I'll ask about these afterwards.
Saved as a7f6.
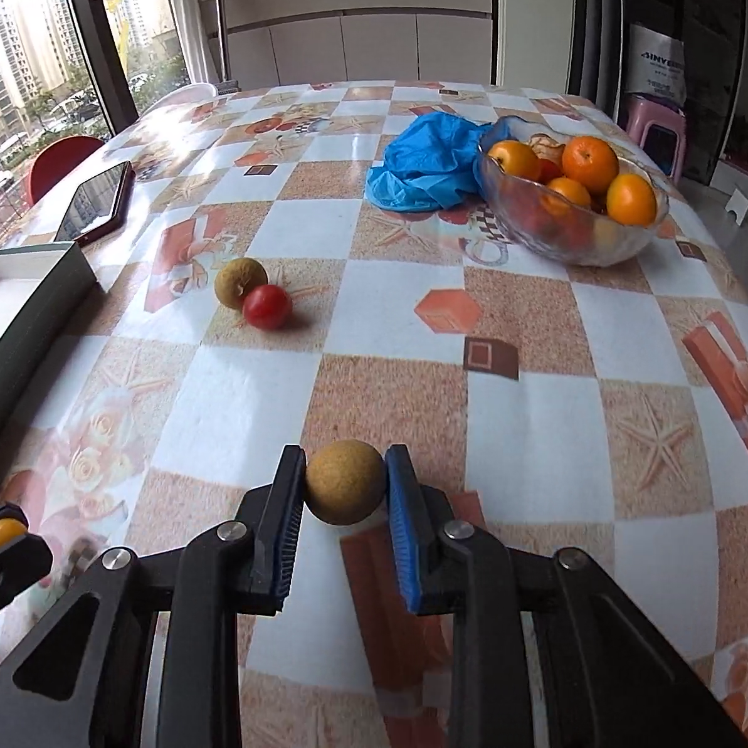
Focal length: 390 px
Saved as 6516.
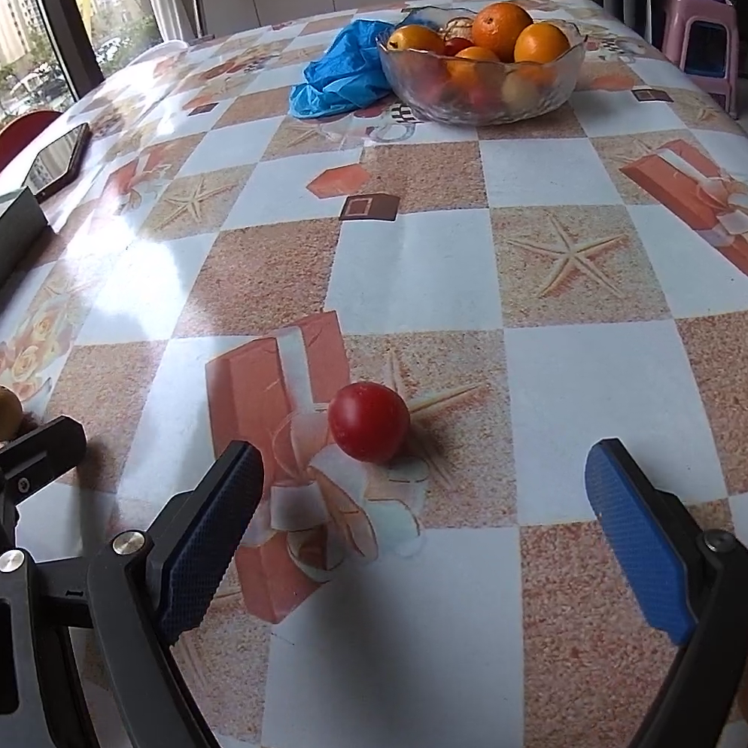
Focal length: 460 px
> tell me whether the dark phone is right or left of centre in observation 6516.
left
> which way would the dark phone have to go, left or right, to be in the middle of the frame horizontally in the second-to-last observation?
right
